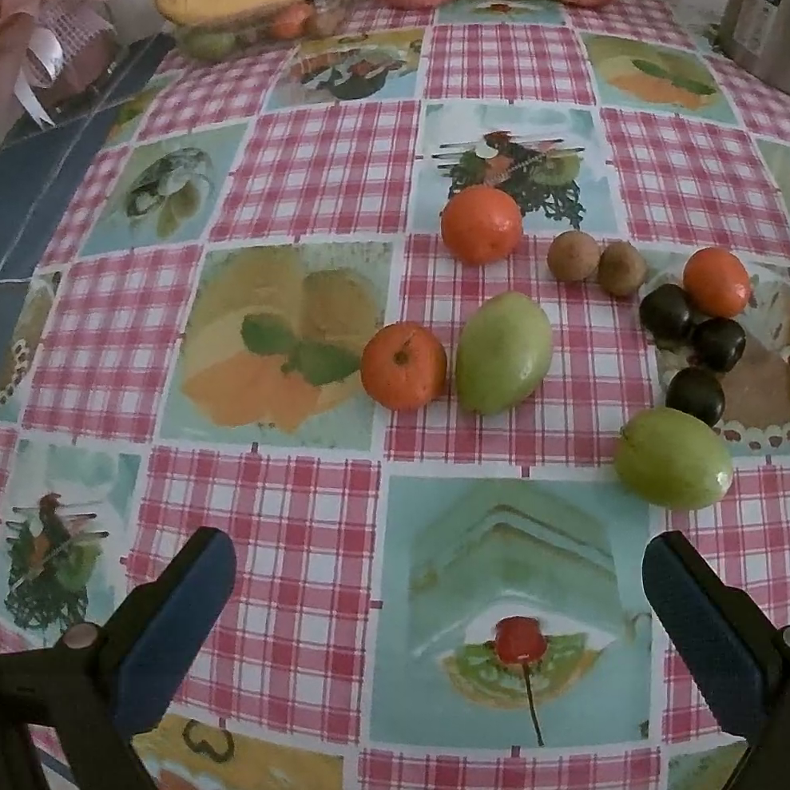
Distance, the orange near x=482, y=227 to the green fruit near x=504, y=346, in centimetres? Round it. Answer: Roughly 6 centimetres in a straight line.
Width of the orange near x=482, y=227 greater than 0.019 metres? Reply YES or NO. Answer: YES.
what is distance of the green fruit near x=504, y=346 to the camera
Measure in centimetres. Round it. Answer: Its depth is about 19 centimetres.
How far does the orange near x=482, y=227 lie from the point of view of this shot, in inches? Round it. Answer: 9 inches, roughly.
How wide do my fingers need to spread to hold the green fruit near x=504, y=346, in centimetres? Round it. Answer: 4 centimetres wide.
